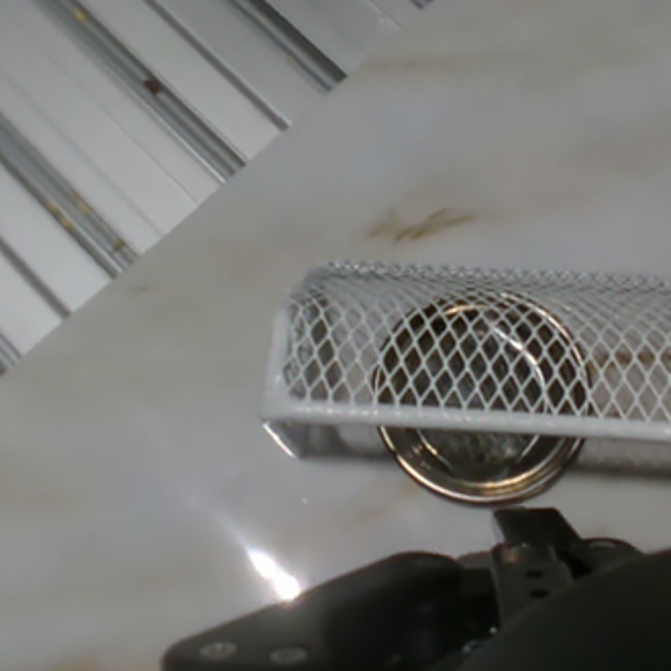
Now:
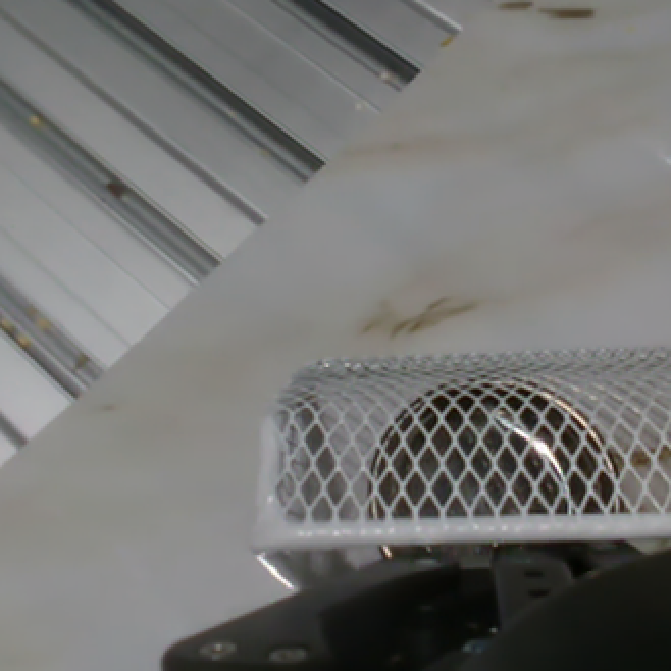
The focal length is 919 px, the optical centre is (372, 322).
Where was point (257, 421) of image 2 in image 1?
[271, 312]
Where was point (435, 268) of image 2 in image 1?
[440, 182]
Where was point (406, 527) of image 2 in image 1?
[388, 411]
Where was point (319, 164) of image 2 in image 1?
[341, 75]
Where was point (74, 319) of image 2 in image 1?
[112, 207]
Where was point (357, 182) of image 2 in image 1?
[375, 96]
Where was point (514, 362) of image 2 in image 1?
[505, 277]
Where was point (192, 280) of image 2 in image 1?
[220, 178]
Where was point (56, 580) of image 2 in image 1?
[92, 434]
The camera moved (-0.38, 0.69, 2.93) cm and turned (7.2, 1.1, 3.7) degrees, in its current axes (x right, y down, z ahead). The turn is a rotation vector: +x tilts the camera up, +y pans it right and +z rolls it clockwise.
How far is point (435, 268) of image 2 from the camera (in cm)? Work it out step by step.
Match in image 1: (440, 182)
Lens distortion: small
With the camera's turn undone = (440, 182) rotated by (-7.2, -1.1, -3.7) degrees = (416, 295)
Parallax in y = 295 - 268 = 27 px
Pixels from centre = 295 - 322 = -27 px
Depth = (focal length * move down - pixels from centre * move ahead) / parallax = (919 * 0.69 - (-27) * 2.93) / 27 = (634.11 - (-79.11)) / 27 = 713.22 / 27 = 26.4 cm
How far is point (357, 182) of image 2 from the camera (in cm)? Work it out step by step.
Match in image 1: (375, 96)
Lens distortion: small
With the camera's turn undone = (375, 96) rotated by (-7.2, -1.1, -3.7) degrees = (347, 216)
Parallax in y = 216 - 182 = 34 px
Pixels from centre = 216 - 322 = -106 px
Depth = (focal length * move down - pixels from centre * move ahead) / parallax = (919 * 0.69 - (-106) * 2.93) / 34 = (634.11 - (-310.58)) / 34 = 944.69 / 34 = 27.8 cm
